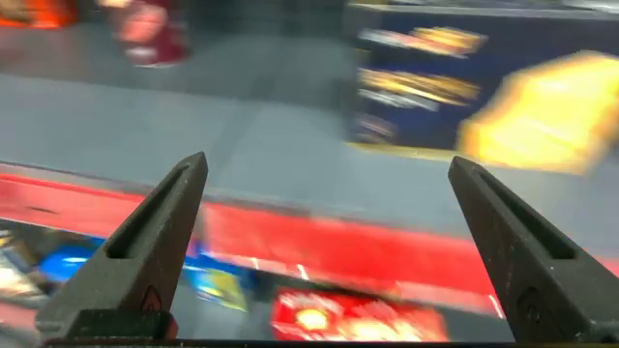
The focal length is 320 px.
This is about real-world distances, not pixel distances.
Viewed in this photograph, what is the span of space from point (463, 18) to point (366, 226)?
5.72 inches

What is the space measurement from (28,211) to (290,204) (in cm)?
22.0

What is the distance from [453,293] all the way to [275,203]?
137 millimetres

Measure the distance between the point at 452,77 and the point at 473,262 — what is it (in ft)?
0.408

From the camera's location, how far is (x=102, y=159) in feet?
0.849

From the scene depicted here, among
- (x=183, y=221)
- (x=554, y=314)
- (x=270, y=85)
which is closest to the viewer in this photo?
(x=554, y=314)

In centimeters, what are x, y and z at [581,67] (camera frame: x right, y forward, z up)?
(16.8, 19.2, 6.5)

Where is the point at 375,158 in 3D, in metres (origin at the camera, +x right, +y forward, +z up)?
(0.054, 0.254, 0.012)

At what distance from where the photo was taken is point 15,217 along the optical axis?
26.1cm

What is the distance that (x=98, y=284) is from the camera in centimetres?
6.7

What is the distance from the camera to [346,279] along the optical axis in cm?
22.8

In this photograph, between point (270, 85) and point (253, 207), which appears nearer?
point (253, 207)

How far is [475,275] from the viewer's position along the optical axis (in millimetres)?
205

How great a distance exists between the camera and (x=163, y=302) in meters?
0.083

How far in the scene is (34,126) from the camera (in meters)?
0.296

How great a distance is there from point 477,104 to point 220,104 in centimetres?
22.8

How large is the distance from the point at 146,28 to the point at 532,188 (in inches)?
15.85

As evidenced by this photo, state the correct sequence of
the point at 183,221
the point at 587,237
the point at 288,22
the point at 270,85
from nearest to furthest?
1. the point at 183,221
2. the point at 587,237
3. the point at 270,85
4. the point at 288,22

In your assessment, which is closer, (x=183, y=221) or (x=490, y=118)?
(x=183, y=221)

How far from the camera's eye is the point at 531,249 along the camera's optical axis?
0.079 metres

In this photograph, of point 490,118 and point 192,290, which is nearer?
point 490,118

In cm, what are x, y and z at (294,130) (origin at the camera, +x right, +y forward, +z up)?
(-1.3, 28.2, 3.8)

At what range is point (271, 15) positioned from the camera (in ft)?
1.436
